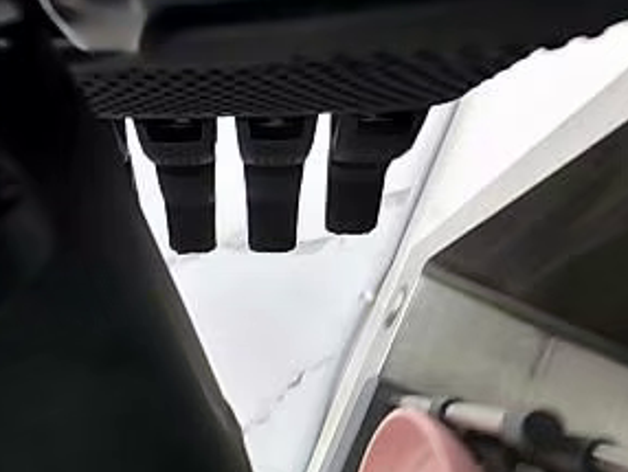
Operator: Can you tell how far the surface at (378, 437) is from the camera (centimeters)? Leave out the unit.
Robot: 30.9
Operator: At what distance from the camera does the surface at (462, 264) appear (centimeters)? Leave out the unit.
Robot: 34.4
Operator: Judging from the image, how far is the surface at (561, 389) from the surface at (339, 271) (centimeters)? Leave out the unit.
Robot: 20.4
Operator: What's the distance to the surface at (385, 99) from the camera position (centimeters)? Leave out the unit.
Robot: 8.1
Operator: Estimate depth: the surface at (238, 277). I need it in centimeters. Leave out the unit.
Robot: 52.0
